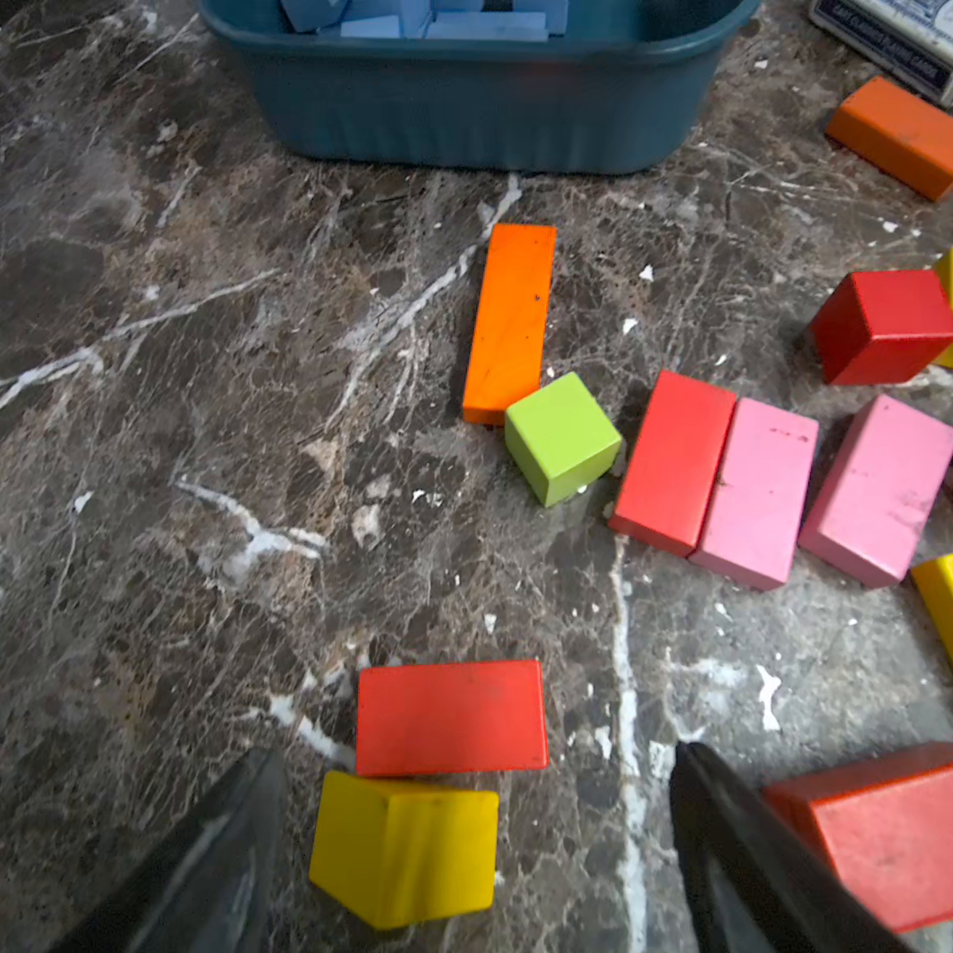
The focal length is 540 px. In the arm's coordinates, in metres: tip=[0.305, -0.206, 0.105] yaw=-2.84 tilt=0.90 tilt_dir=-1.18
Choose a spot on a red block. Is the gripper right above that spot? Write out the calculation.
Red block: pixel (449, 720)
Where the gripper would land: (494, 748)
Error right in the picture ≈ -0.013 m
Error up in the picture ≈ 0.007 m
Picture right, in the arm's axes = (cos(yaw), sin(yaw)) = (cos(-2.84), sin(-2.84)) = (-0.955, -0.297)
Picture up, in the arm's axes = (-sin(yaw), cos(yaw)) = (0.297, -0.955)
Move = error right * picture right + error up * picture up = -0.013 * (-0.955, -0.297) + 0.007 * (0.297, -0.955) = (0.014, -0.003) m
Goal = tip + move = (0.305, -0.206) + (0.014, -0.003) = (0.319, -0.209) m
Distance to move = sqrt(0.014^2 + (-0.003)^2) = 0.014 m
Lined up (within 0.02 m)? 0.014 < 0.02, so yes
